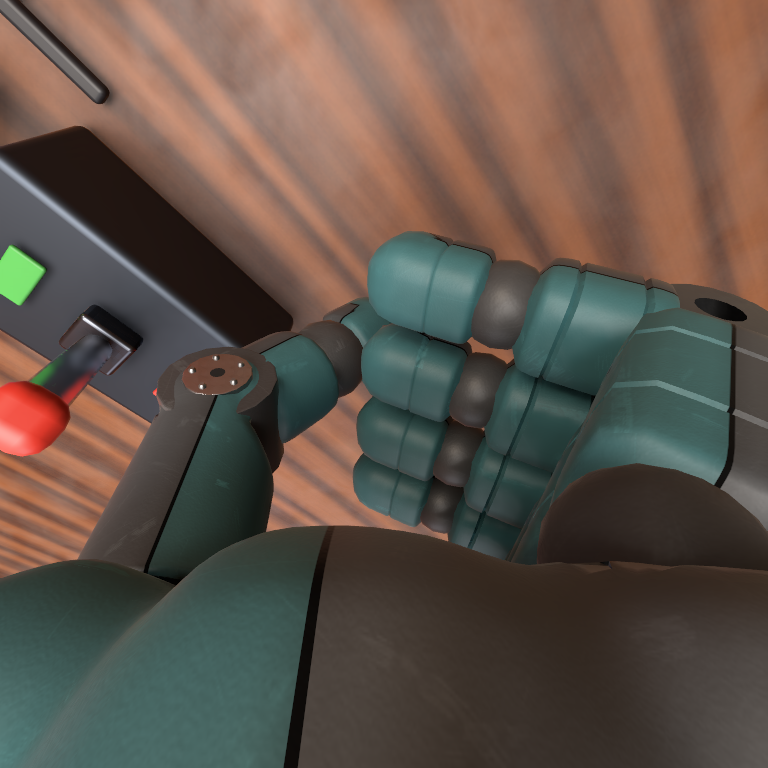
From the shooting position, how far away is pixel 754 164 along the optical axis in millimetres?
234

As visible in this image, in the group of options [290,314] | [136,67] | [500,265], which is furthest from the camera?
[290,314]

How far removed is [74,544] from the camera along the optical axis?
52.3 centimetres

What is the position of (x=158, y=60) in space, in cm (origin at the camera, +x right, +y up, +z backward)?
(-11.4, 16.3, -21.2)

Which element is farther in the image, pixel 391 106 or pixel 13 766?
pixel 391 106

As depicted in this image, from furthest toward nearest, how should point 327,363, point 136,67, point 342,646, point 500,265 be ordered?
point 136,67 → point 327,363 → point 500,265 → point 342,646

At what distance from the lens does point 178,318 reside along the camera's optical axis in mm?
227

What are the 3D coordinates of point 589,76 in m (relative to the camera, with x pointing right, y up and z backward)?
(0.103, 0.154, -0.211)

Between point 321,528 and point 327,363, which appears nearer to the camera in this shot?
point 321,528

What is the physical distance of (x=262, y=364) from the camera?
12.3 centimetres

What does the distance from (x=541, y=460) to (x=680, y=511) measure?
6.9cm

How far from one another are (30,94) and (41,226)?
8.8 centimetres

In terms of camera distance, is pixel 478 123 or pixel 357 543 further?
pixel 478 123

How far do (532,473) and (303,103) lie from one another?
218mm

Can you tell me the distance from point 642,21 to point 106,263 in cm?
28.1

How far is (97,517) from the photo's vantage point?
482 millimetres

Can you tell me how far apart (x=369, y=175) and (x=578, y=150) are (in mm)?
117

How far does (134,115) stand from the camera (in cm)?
22.8

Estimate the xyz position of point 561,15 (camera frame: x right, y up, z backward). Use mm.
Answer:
(83, 172, -197)

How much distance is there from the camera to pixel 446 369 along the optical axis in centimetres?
11.6

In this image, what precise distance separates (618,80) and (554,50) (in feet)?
0.121

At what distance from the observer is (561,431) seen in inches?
4.22

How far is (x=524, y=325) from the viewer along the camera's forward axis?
3.87 inches
